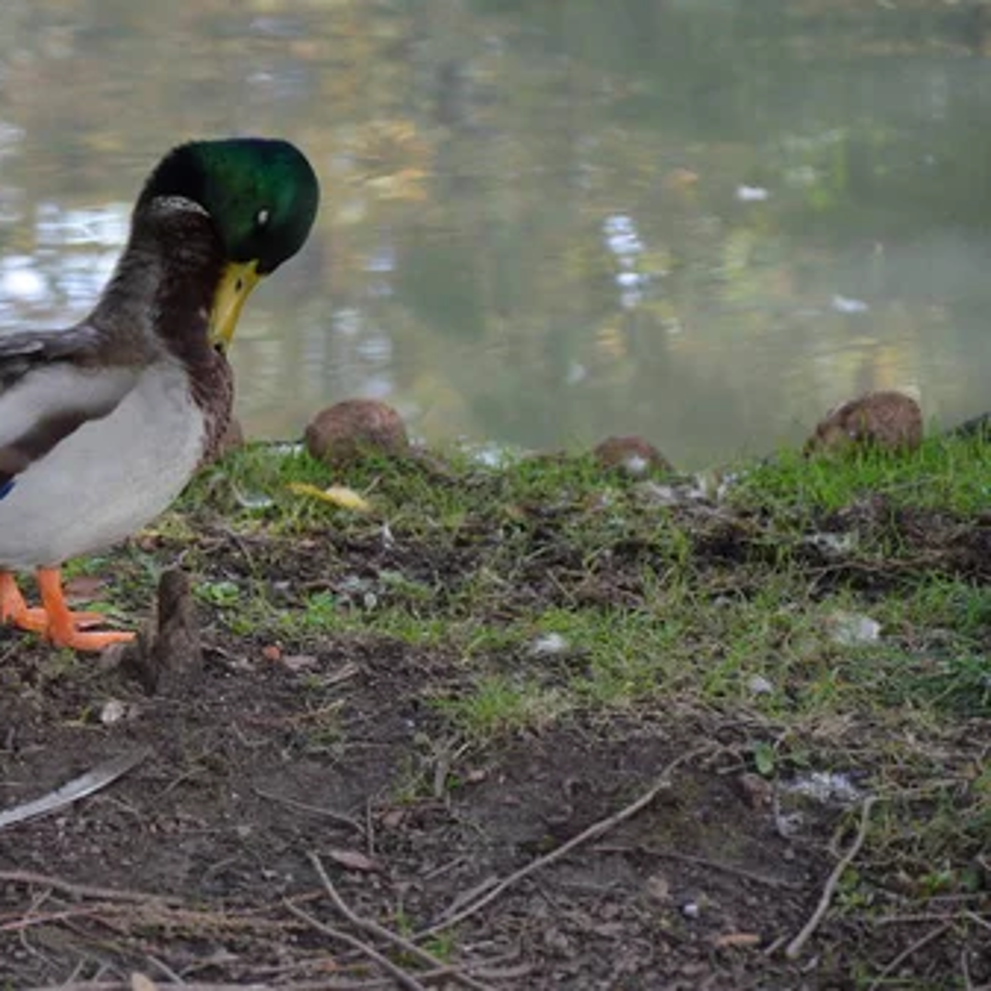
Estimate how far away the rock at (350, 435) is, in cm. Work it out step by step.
Edge pixels: (302, 439), (407, 427)
Physical size ≈ 20.6 cm
Size in the image = sqrt((407 - 302)^2 + (439 - 427)^2) = 106 px
Focal length ≈ 4950 px
Distance = focal length * physical size / size in the image = 4950 * 20.6 / 106 = 962.0 cm
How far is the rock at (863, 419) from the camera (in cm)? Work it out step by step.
Edge pixels: (805, 441), (923, 436)
Physical size ≈ 23.5 cm
Size in the image = sqrt((923 - 805)^2 + (441 - 436)^2) = 118 px
Distance = focal length * physical size / size in the image = 4950 * 23.5 / 118 = 985.8 cm
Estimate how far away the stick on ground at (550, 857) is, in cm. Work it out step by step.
Edge pixels: (421, 936), (677, 771)
Physical size ≈ 38.9 cm
Size in the image = sqrt((677 - 421)^2 + (936 - 771)^2) = 305 px
Distance = focal length * physical size / size in the image = 4950 * 38.9 / 305 = 631.3 cm
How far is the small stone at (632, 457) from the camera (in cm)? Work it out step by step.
Edge pixels: (595, 445), (672, 469)
Physical size ≈ 16.0 cm
Size in the image = sqrt((672 - 595)^2 + (469 - 445)^2) = 81 px
Distance = focal length * physical size / size in the image = 4950 * 16.0 / 81 = 977.8 cm
